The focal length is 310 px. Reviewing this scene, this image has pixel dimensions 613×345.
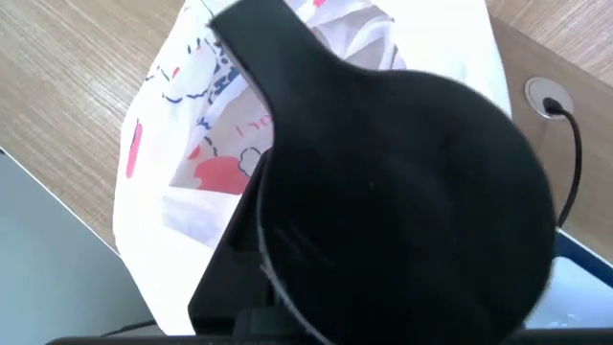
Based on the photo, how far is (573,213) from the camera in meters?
0.298

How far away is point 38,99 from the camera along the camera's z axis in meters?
0.269

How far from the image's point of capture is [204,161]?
0.238 m

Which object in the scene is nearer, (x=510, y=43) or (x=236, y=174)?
(x=236, y=174)

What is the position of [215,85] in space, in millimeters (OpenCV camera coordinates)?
(-62, -57, 211)

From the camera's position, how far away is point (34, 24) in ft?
0.993

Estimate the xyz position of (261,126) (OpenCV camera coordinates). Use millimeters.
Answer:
(-37, -37, 263)

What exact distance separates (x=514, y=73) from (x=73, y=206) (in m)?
0.469

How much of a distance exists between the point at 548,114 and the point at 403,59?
18.7 centimetres

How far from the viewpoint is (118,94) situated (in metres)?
0.282

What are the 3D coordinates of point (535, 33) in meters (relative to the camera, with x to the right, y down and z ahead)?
(0.287, -0.172, 0.391)

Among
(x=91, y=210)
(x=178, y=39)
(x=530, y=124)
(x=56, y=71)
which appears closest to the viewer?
(x=178, y=39)

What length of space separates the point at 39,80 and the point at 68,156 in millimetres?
88

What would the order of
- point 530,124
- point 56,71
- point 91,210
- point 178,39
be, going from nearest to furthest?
point 178,39
point 91,210
point 56,71
point 530,124

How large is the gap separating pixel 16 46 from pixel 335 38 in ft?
0.994

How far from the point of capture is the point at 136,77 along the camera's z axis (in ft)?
0.958

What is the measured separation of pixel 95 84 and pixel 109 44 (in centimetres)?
5.0

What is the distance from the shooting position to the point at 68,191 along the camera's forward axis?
23.8 cm

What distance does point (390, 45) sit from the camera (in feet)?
1.070

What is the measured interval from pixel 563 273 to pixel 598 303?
0.080 ft

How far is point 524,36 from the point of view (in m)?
0.407

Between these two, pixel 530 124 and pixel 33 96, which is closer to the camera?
pixel 33 96
